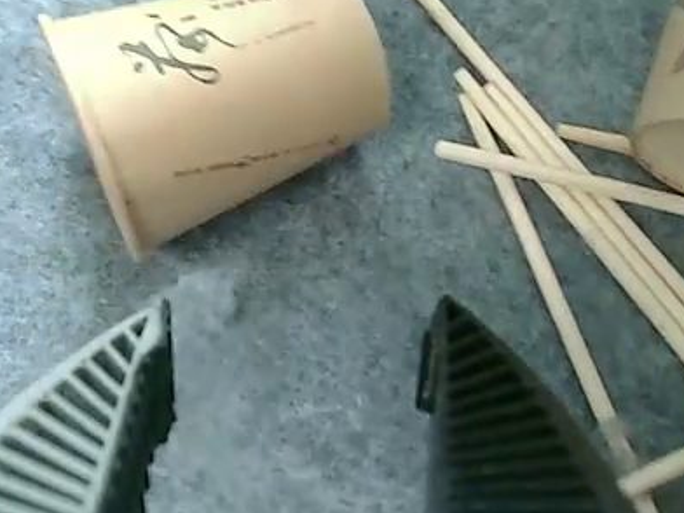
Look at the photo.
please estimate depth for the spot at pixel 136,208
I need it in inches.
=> approx. 7.0 in
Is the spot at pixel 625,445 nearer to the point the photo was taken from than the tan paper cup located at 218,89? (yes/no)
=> no
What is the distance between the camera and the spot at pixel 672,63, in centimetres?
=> approx. 22.0 cm
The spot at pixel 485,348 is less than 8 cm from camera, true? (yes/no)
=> no
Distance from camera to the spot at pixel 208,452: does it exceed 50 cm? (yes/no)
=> no
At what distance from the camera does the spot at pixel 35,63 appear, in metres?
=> approx. 0.229 m
